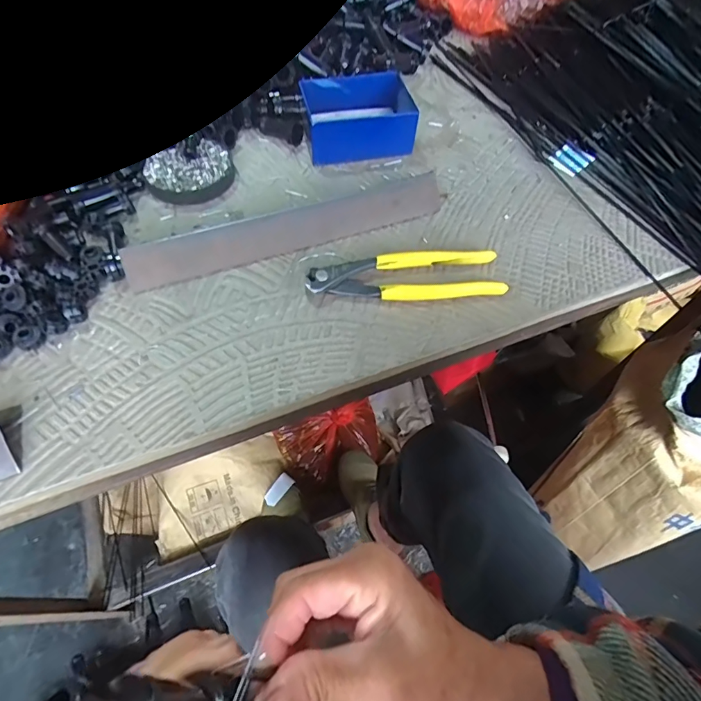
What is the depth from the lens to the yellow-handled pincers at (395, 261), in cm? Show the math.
Edges: (306, 291), (504, 283)
Actual size parallel to the image plane ≈ 16.7 cm
Size in the image = √((504 - 306)² + (291 - 283)²) = 198 px
Focal length ≈ 440 px
Distance from the camera = focal length × actual size / size in the image = 440 × 16.7 / 198 = 37.1 cm
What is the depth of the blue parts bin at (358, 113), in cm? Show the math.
Edges: (308, 124), (419, 111)
Actual size parallel to the image plane ≈ 11.5 cm
Size in the image = √((419 - 308)² + (124 - 111)²) = 112 px
Distance from the camera = focal length × actual size / size in the image = 440 × 11.5 / 112 = 45.2 cm
